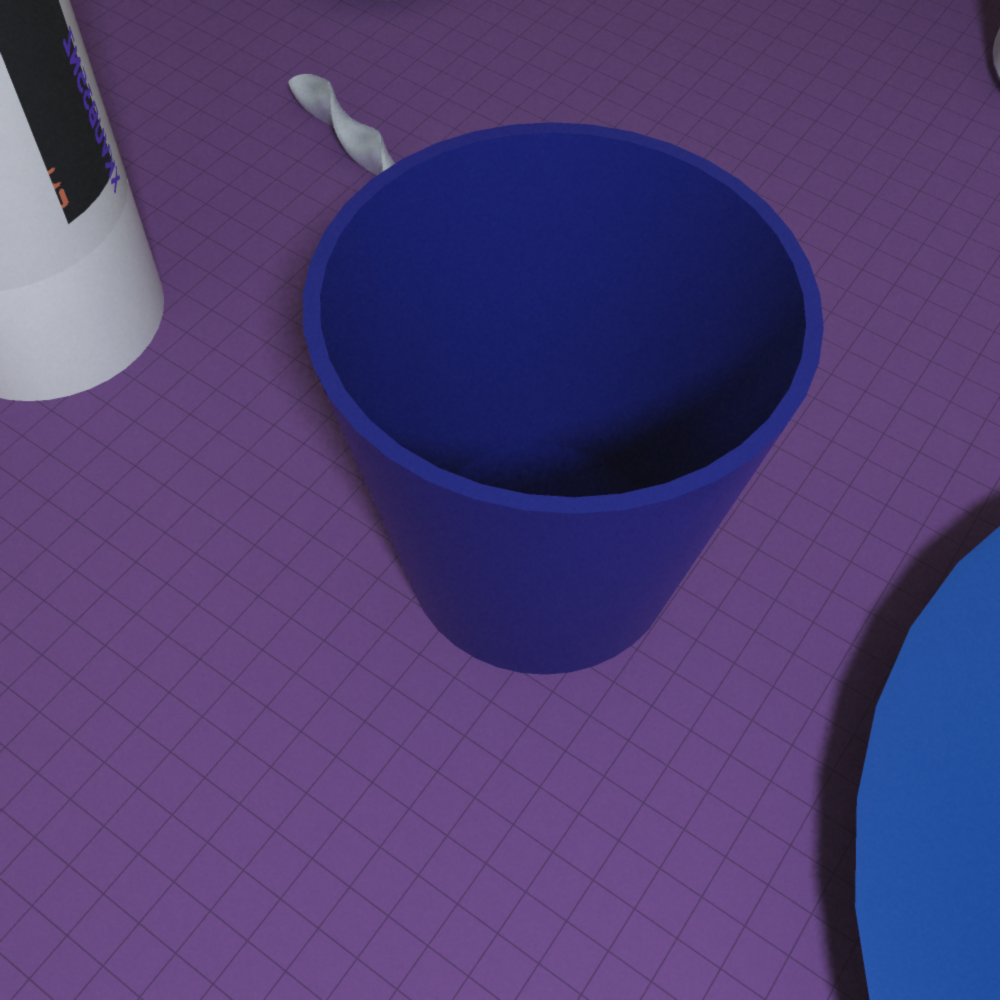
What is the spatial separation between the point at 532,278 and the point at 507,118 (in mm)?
131

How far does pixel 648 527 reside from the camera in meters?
0.191

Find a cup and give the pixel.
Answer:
(557,374)

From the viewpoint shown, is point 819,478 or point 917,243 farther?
point 917,243

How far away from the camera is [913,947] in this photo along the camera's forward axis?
0.214m

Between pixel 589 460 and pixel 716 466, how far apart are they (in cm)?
10.4

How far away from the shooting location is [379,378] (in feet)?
0.787

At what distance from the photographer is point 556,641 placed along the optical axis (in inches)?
9.46

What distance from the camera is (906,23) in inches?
15.45

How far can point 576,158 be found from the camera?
232mm

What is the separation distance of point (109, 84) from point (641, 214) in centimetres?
21.4

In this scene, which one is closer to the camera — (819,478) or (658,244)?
(658,244)

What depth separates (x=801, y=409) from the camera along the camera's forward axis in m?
0.304

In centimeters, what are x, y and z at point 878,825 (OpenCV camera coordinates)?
(7.2, 6.2, 22.4)

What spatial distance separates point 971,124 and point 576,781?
248 millimetres

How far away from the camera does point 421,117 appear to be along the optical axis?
36.3cm

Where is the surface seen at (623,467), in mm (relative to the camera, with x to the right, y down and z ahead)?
(30, -8, 286)
